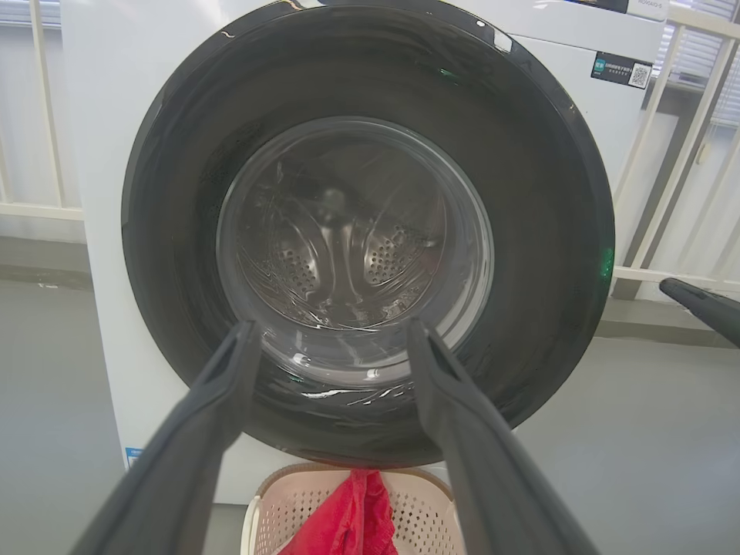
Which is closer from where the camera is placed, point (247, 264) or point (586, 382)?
point (247, 264)

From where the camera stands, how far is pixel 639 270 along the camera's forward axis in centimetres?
153.8

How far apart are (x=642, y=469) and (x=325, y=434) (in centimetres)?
77.3

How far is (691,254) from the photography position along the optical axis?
156.9cm

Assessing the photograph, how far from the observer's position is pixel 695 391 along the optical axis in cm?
115.6

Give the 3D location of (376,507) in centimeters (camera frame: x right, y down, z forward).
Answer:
(0.9, 30.9, 51.0)

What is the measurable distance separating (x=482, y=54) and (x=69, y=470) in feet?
2.859

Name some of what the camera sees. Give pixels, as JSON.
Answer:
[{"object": "door glass", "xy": [331, 327]}]

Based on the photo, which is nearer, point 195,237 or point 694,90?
point 195,237

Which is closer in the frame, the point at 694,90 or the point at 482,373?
the point at 482,373

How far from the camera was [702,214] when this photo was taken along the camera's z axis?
148.4 centimetres

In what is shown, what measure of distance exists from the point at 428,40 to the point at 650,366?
135.3 cm

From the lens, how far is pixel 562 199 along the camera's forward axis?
0.350 m

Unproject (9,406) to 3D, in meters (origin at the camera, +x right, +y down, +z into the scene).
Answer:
(-0.763, 0.278, 0.708)

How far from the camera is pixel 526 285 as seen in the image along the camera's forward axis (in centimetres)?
40.0

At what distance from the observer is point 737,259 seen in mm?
1565

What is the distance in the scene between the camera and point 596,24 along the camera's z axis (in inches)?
15.05

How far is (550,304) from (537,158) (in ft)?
0.466
